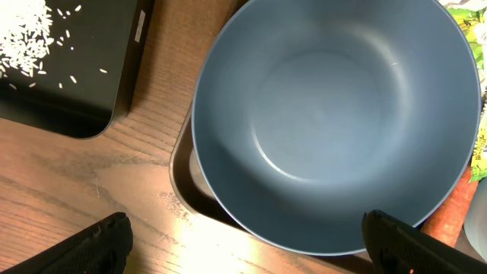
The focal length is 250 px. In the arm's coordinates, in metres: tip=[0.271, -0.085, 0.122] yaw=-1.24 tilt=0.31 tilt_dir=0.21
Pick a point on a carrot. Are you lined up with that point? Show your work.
Carrot: at (442, 227)
Going straight down, the gripper lands at: (239, 157)
Error right in the image ~ 0.180 m
Error up in the image ~ -0.061 m
Image right, in the arm's axes = (cos(yaw), sin(yaw)) = (cos(-1.24), sin(-1.24)) = (0.325, -0.946)
Image up, in the arm's axes = (-sin(yaw), cos(yaw)) = (0.946, 0.325)
Move = error right * image right + error up * image up = 0.180 * (0.325, -0.946) + (-0.061) * (0.946, 0.325) = (0.001, -0.190) m
Goal = tip + move = (0.271, -0.085) + (0.001, -0.190) = (0.272, -0.275) m
Distance to move = sqrt(0.001**2 + (-0.190)**2) = 0.190 m
Lined up (within 0.02 m)? 0.190 >= 0.02, so no
